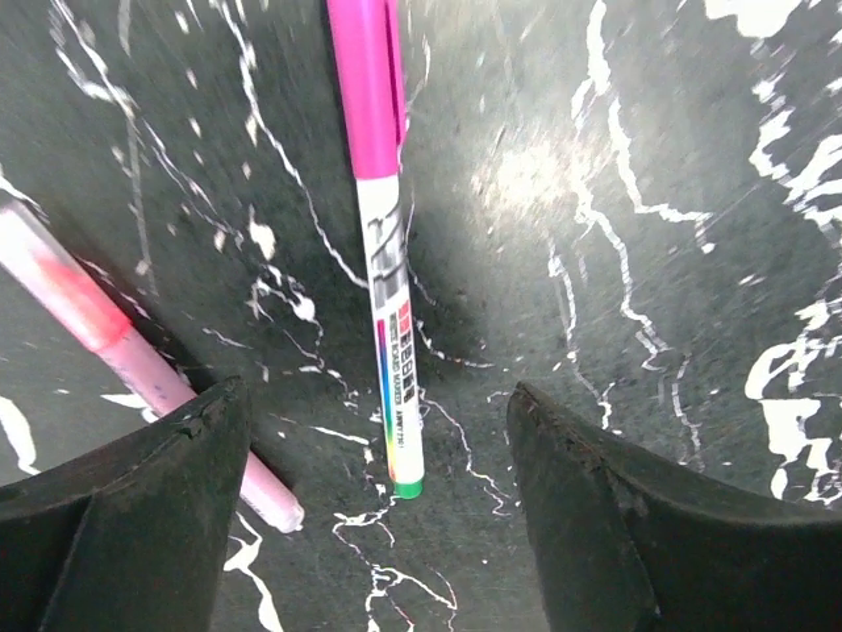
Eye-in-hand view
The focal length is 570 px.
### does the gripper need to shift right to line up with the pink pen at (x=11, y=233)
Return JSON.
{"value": false}

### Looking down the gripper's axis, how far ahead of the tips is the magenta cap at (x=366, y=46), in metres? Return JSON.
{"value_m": 0.038}

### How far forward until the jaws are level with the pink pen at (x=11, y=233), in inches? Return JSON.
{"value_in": 0.7}

